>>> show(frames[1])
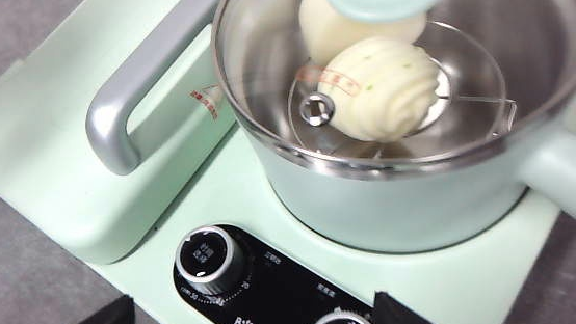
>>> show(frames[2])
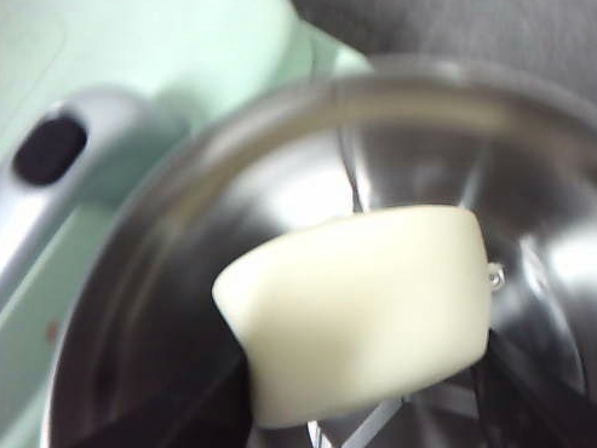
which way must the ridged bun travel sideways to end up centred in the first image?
left
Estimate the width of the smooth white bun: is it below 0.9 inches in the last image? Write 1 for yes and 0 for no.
0
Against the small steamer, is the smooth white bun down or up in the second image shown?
down
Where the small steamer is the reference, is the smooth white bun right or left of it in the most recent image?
left
